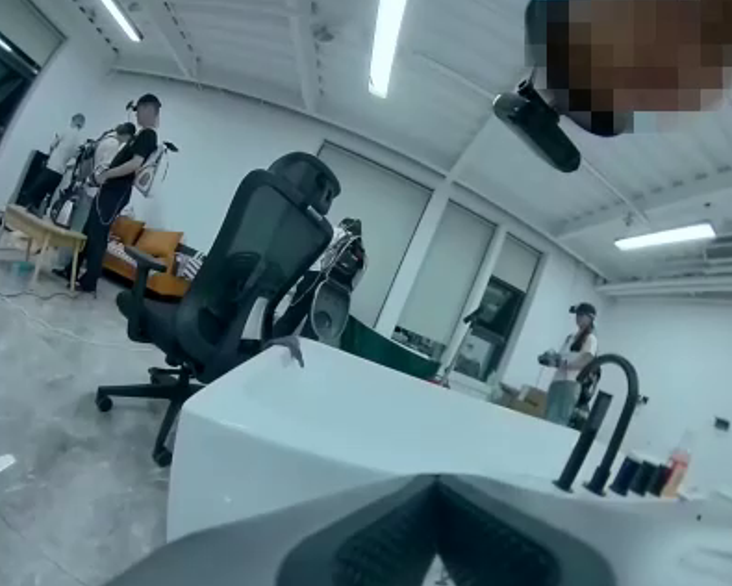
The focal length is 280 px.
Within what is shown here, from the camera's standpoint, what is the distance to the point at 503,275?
11.478ft

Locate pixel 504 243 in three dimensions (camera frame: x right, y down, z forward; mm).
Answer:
(1865, -722, 3519)

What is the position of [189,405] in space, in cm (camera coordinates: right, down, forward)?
(-19.1, 11.1, 26.8)

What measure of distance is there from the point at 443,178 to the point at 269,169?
300.2cm

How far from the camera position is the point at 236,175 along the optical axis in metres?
3.279

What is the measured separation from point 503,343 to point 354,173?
2963 mm

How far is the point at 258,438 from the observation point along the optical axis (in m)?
0.264

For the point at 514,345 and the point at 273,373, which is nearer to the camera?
the point at 273,373

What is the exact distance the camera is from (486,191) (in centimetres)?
320.8

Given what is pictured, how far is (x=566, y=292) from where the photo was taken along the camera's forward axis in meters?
3.326

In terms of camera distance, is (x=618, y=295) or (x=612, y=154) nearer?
(x=612, y=154)

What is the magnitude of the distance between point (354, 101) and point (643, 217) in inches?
126.01

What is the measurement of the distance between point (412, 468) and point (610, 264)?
445.8 cm

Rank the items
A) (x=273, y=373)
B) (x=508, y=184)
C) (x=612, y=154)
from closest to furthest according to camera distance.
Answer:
(x=273, y=373) < (x=612, y=154) < (x=508, y=184)

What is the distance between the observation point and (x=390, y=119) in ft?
9.814

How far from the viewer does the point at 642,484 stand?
1.112 ft

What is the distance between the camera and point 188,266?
272.9 cm

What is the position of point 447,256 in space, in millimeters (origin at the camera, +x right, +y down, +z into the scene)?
(1010, -474, 3424)

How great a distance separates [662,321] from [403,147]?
394.2 cm

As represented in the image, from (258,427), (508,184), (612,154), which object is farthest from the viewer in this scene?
(508,184)

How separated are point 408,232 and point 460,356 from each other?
1.738 meters

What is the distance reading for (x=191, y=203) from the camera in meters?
3.220
